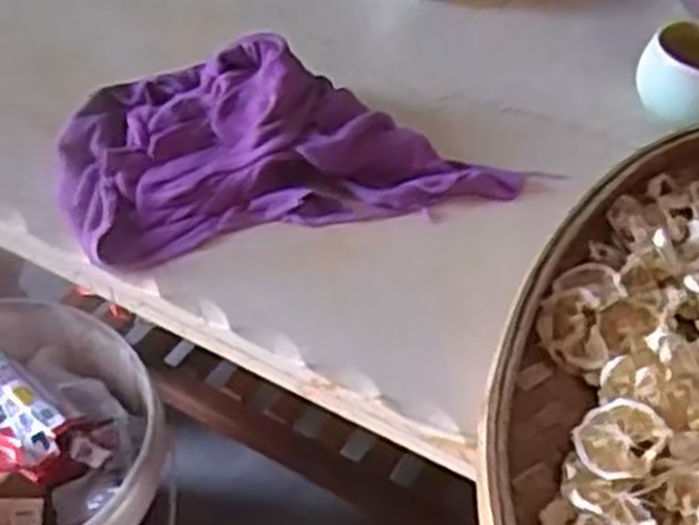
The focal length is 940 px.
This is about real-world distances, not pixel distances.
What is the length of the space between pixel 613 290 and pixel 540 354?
63 millimetres

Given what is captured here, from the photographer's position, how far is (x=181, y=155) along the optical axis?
64.4 cm

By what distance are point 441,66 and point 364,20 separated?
0.100 meters

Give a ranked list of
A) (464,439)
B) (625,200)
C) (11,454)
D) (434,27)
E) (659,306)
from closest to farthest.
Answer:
(464,439) → (659,306) → (625,200) → (11,454) → (434,27)

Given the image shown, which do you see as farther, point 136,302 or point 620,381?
point 136,302

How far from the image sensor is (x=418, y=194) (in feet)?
2.122

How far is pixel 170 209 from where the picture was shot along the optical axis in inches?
24.41

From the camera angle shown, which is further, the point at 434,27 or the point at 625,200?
the point at 434,27

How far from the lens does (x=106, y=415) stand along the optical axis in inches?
31.47

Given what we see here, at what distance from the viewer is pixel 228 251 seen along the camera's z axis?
2.008 feet

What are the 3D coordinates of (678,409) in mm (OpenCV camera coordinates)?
(174, 78, 507)

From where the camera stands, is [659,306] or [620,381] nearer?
[620,381]

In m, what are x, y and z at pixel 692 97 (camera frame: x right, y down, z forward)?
(0.257, -0.124, 0.720)

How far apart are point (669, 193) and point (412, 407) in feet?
0.843

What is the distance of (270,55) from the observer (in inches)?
26.61

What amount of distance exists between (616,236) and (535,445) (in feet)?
0.569

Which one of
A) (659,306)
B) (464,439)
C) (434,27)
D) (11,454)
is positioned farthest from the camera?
(434,27)

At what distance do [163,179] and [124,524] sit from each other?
0.287 metres

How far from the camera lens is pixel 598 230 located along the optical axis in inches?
24.33

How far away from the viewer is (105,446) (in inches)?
29.86

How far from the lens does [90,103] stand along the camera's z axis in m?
0.661

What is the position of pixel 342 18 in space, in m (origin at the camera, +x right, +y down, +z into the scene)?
(-0.007, -0.218, 0.844)

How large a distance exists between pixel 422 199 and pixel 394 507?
458 mm
